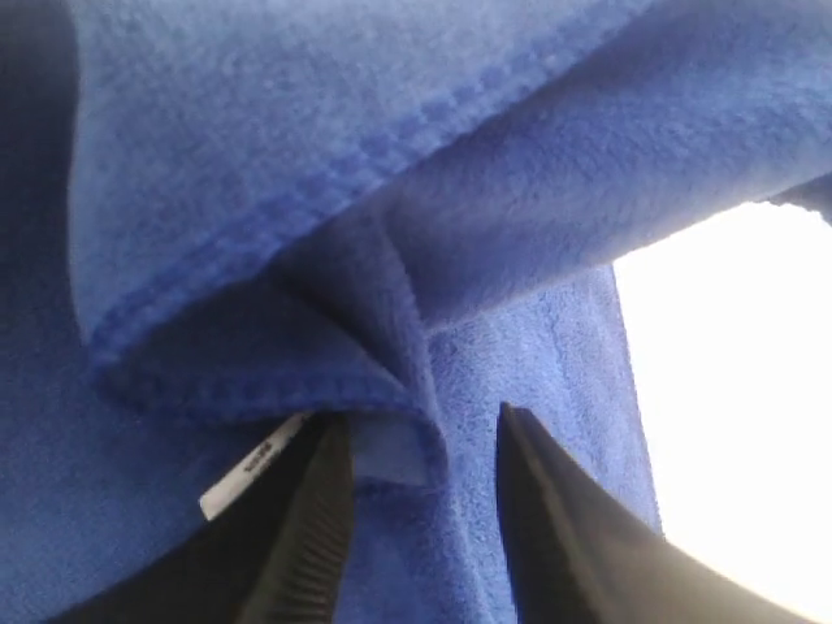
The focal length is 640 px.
- Suppose the image were accidentally flipped left-to-right. On which side of centre would the blue towel @ <278, 208> then be, right or left?
- right
- Suppose the blue towel @ <278, 208> moved straight down the image without any sideways drift. Would it end up in the right half of the frame?
- no
